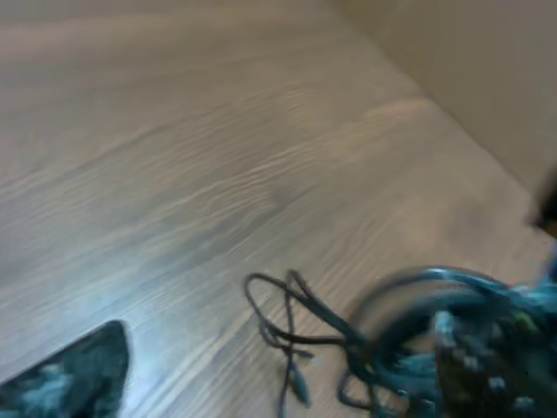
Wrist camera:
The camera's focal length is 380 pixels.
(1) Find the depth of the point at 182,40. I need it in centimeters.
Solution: 66.3 cm
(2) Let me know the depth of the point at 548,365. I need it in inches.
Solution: 5.5 in
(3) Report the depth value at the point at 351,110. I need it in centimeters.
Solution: 72.5 cm
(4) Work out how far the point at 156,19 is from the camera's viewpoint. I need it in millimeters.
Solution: 670 mm
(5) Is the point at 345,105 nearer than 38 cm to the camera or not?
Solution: No
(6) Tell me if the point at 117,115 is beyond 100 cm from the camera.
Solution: No
